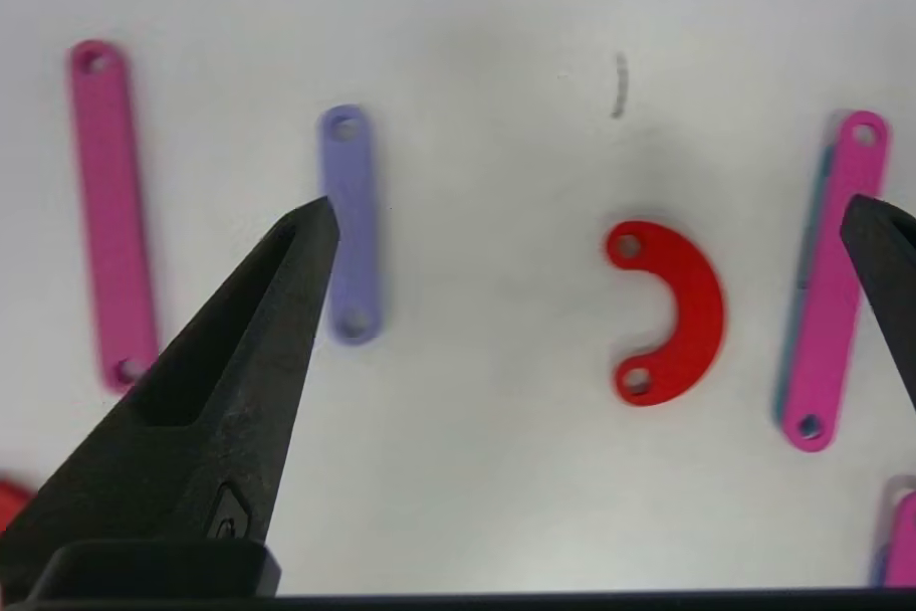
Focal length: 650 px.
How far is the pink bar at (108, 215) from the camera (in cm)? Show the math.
True span ≈ 2.0 cm
Opposite edges: (85, 218), (140, 212)
Apparent span = √((140 − 85)² + (218 − 212)²) = 55 px
Depth = focal length × true span / apparent span = 650 × 2.0 / 55 = 23.6 cm
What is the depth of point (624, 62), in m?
0.260
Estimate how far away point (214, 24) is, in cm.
25.2
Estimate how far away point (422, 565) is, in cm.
23.4
